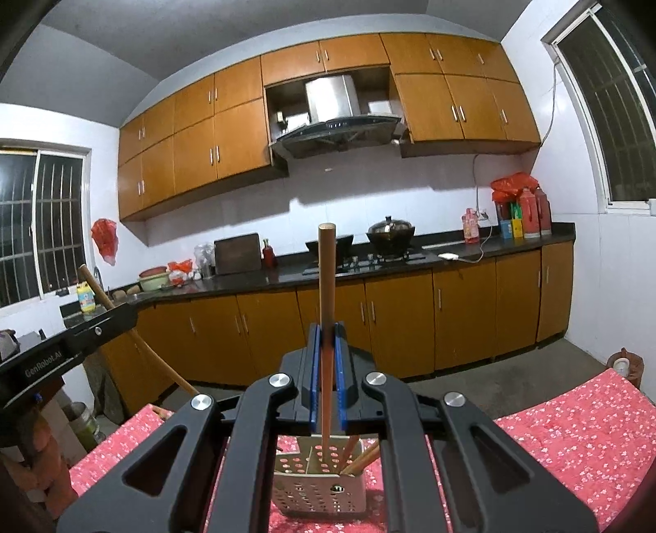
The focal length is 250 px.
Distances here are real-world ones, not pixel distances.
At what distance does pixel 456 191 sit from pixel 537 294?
38.57 inches

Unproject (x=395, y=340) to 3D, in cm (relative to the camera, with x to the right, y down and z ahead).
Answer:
(39.0, 42.5, 136.5)

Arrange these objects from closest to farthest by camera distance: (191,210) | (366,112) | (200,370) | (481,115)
(481,115)
(200,370)
(366,112)
(191,210)

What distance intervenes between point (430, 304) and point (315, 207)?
1.074m

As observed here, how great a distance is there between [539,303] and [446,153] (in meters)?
1.268

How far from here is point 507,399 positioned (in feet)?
3.169

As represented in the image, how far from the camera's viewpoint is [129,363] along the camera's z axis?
1178 mm

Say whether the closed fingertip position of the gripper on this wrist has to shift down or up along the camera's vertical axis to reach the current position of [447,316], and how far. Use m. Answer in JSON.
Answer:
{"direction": "down", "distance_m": 0.249}

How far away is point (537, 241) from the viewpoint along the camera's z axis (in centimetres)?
118.0

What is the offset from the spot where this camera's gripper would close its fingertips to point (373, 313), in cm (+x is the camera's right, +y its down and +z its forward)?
(25.0, 21.7, 122.0)

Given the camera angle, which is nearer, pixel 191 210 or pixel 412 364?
pixel 412 364

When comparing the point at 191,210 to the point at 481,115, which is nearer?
the point at 481,115

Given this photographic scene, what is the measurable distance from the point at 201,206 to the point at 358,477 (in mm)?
2251

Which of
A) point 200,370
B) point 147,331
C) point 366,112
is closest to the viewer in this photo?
point 147,331

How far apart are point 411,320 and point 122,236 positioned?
8.198 feet

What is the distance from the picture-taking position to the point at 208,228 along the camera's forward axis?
6.563 feet

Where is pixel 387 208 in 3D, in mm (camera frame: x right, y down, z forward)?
(439, -422, 1795)

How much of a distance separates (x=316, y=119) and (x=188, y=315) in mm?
1563

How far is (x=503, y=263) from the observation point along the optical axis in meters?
1.208

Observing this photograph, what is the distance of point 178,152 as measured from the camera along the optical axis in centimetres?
156.0

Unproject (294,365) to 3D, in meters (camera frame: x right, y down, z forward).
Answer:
(-0.012, 0.035, 0.085)

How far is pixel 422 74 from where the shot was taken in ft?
4.155

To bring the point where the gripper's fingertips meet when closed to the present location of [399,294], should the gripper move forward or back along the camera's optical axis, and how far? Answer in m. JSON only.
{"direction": "forward", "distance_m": 1.187}

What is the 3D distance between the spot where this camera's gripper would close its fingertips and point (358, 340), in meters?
1.323

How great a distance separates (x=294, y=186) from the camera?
1.863 m

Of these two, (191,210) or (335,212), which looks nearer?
(335,212)

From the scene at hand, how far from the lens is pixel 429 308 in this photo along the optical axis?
1308mm
